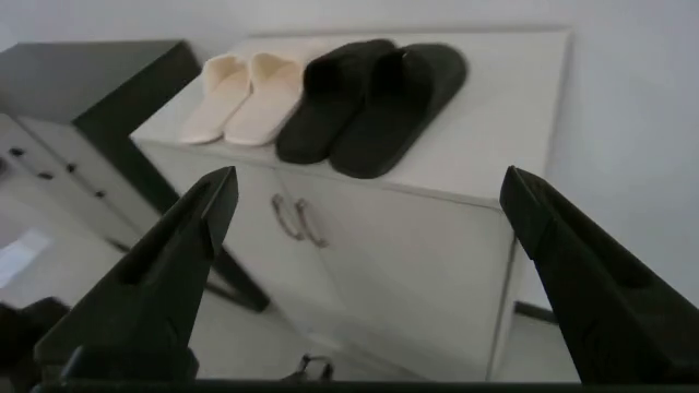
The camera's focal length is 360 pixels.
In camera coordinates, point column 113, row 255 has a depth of fifty-four inches.
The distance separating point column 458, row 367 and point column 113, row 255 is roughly fifty-two inches.
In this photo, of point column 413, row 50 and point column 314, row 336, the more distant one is point column 314, row 336.
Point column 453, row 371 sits twenty-seven inches from the camera.
